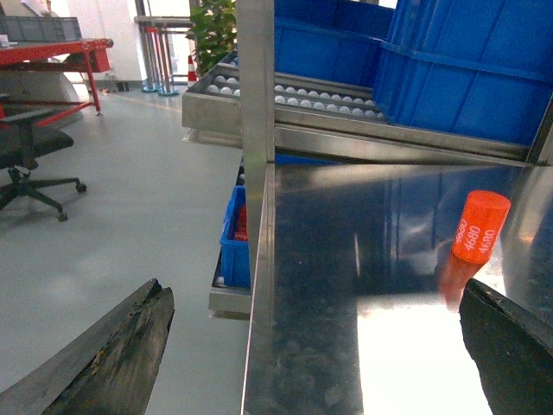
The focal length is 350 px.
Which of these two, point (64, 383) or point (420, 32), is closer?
point (64, 383)

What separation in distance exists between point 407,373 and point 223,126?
0.592m

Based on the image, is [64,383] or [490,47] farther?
[490,47]

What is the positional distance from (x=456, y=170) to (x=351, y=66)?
0.636 m

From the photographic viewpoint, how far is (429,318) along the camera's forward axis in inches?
14.25

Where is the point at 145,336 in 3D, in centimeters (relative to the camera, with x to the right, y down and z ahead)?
(-3.4, 3.0, 8.5)

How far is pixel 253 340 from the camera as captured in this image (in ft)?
1.068

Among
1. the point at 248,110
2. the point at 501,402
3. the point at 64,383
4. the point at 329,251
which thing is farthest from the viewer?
the point at 248,110

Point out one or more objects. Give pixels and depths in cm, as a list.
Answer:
- office chair [25,156]: 180.7 cm
- capacitor [479,226]: 42.1 cm

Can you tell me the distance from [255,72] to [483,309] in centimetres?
62.1

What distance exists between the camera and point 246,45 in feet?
1.983

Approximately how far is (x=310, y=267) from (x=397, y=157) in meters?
0.428

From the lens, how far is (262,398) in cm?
27.6

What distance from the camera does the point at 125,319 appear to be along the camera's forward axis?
0.078 meters

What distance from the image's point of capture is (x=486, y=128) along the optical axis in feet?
2.627

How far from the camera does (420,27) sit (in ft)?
2.421

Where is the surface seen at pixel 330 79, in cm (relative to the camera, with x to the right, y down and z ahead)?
(16.5, -46.8, 120.3)

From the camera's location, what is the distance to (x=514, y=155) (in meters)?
0.780
